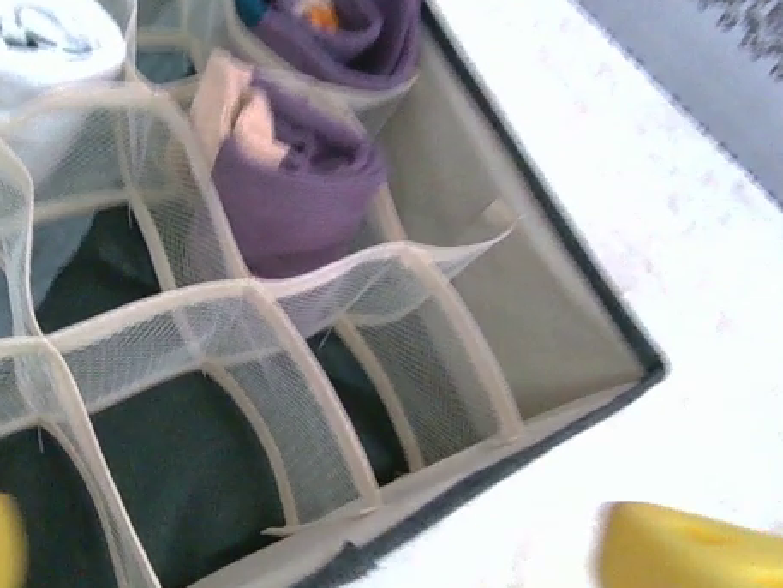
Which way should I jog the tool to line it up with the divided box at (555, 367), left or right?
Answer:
right
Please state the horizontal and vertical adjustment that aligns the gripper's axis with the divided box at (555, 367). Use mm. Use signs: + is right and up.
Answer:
[97, -70]
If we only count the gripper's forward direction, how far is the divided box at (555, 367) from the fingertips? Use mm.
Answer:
151
